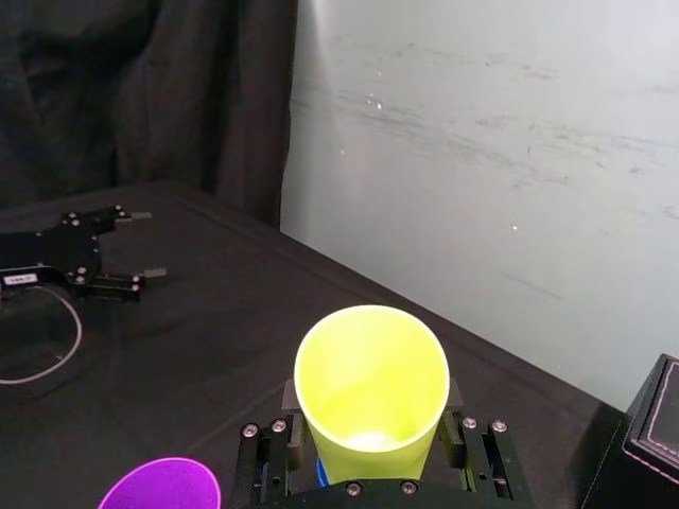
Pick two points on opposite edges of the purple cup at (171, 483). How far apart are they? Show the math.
Real size ≈ 5.5 cm
Opposite edges: (116, 483), (218, 483)
Apparent size = 218 - 116 = 102 px
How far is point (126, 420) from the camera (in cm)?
36.0
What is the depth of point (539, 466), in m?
0.36
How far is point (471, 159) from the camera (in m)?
0.71
